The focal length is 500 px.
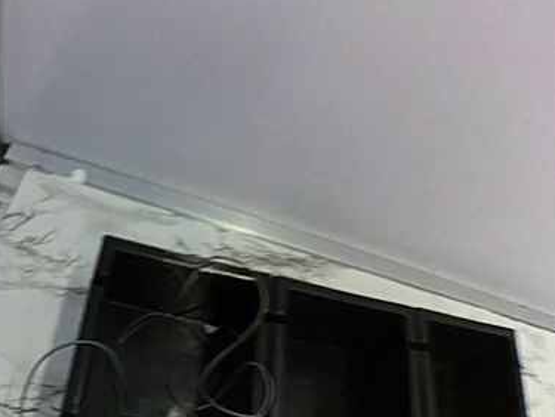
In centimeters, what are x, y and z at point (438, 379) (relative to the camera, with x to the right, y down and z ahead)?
(15.7, 16.1, 44.4)

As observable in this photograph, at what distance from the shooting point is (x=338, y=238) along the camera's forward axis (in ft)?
1.674

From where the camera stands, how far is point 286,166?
17.34 inches

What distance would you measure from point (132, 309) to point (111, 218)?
8.9 cm

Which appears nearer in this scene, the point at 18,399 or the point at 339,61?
the point at 18,399

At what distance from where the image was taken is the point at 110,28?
34.3 centimetres

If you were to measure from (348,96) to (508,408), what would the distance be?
0.295 meters

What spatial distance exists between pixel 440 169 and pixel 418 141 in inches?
1.58

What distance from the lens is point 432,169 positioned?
42.8cm

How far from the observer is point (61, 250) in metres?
0.378

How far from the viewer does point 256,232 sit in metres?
0.481

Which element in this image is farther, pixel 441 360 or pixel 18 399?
pixel 441 360

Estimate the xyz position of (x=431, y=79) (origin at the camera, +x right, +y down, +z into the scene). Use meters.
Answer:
(0.117, -0.098, 0.358)

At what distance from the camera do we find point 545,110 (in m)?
0.365

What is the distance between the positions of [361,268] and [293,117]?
183 mm

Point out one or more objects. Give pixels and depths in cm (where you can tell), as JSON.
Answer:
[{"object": "pale cable", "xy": [219, 379]}, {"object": "tray", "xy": [418, 394], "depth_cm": 33.6}]

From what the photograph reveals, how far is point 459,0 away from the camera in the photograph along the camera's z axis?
30.7 cm
